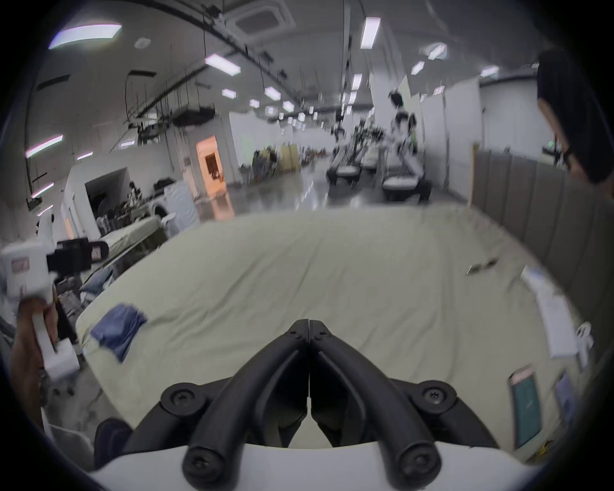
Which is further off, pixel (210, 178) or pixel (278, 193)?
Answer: Pixel (210, 178).
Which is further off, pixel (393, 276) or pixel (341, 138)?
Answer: Pixel (341, 138).
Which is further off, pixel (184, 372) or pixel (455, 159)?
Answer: Pixel (455, 159).
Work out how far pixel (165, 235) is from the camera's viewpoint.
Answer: 176 cm.
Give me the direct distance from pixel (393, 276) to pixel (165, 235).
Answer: 234 cm.
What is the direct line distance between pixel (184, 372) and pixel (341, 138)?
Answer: 397 cm.
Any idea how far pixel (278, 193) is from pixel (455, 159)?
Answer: 388 cm.
